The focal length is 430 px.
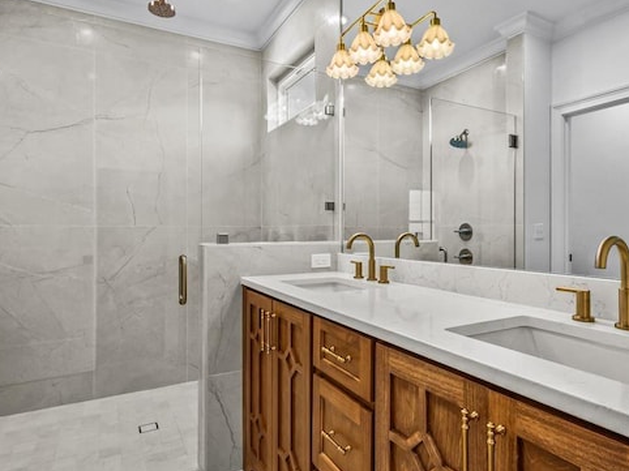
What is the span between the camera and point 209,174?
2.46 m

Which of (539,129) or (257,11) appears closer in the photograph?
(539,129)

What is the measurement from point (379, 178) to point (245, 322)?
943 millimetres

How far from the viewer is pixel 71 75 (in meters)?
2.24

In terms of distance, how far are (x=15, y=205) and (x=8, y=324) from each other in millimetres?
558

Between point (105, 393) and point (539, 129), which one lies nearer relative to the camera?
point (539, 129)

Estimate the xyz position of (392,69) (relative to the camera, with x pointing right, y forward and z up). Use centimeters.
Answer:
(36, 190, 76)

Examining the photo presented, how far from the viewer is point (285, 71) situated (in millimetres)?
2622

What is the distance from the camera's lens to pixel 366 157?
7.13ft

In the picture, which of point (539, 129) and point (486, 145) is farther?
point (486, 145)

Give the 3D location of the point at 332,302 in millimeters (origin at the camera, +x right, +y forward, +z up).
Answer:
(60, 1331, -206)

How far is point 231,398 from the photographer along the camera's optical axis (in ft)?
6.68

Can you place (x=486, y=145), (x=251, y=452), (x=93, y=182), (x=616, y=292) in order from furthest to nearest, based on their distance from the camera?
(x=93, y=182)
(x=251, y=452)
(x=486, y=145)
(x=616, y=292)

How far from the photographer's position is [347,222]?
89.3 inches

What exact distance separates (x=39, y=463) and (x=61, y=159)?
143cm

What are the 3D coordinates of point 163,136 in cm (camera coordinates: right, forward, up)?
(-81, 239, 54)

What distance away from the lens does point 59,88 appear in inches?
87.0

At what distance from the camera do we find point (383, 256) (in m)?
2.03

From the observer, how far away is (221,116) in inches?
98.8

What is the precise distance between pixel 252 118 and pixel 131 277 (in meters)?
1.12

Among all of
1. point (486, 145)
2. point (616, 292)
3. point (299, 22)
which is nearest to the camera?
point (616, 292)

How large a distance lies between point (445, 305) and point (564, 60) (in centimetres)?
78

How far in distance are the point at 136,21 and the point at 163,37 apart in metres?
0.39
